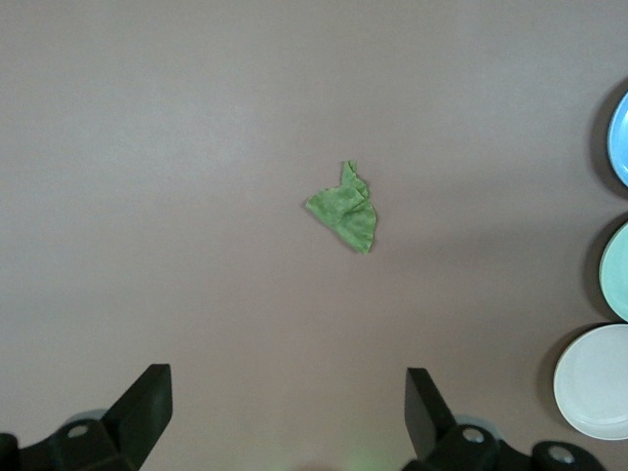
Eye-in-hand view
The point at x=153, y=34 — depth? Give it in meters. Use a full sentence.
From where the picture was taken, the point at x=153, y=34 is about 0.571 meters away.
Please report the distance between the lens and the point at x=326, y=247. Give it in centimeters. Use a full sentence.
From the lens, the point at x=326, y=247 is about 62.9 centimeters away.
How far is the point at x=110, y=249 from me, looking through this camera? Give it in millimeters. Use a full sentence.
Seen from the camera, the point at x=110, y=249 lies at a depth of 636 millimeters.
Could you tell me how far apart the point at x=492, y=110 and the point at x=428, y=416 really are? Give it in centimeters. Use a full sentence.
The straight-line distance between the point at x=492, y=110 and the point at x=428, y=416 is 57.1 centimeters.
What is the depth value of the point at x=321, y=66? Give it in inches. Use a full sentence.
From the lens, the point at x=321, y=66 is about 22.7 inches away.
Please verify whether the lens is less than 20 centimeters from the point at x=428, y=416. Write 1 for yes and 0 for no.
1
